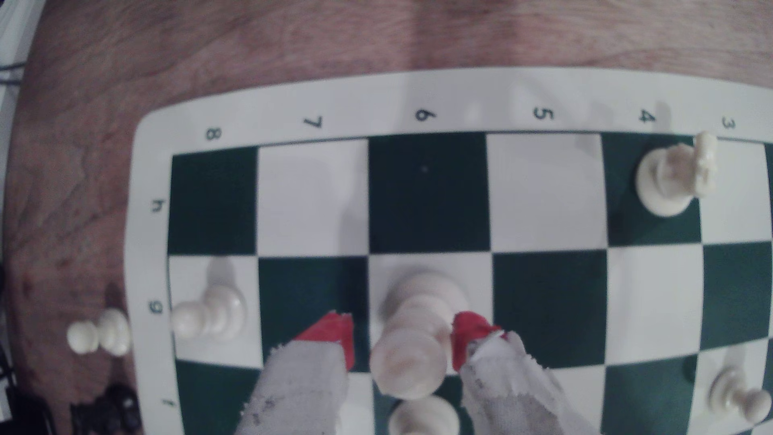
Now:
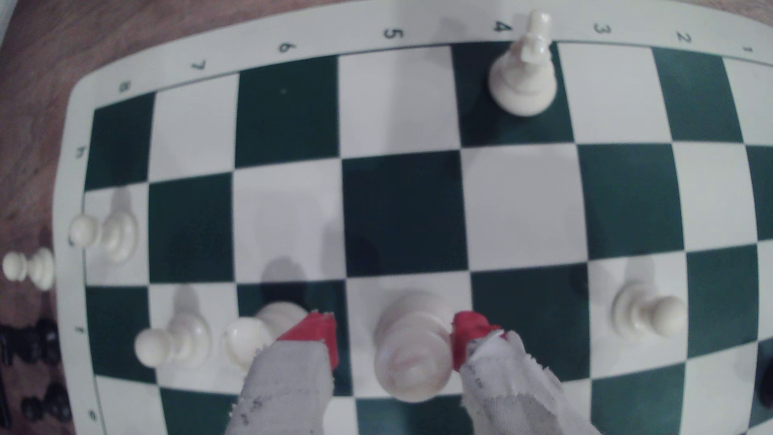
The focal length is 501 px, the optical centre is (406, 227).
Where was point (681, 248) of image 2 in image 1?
[766, 335]
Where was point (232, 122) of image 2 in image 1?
[365, 199]
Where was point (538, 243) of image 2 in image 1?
[664, 339]
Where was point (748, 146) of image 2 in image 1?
out of view
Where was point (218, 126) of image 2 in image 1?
[346, 202]
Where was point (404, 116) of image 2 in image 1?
[556, 210]
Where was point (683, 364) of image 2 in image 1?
[750, 430]
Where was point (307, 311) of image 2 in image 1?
[450, 403]
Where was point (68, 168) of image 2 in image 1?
[141, 222]
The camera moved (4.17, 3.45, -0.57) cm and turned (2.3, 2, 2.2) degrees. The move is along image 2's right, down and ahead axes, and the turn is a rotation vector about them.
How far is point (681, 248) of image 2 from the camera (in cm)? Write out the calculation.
Match in image 1: (766, 335)
Lens distortion: too large to triangulate
Depth ~ 14.3 cm
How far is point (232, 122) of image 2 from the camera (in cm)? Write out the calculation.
Match in image 1: (365, 199)
Lens distortion: too large to triangulate
Depth ~ 16.1 cm
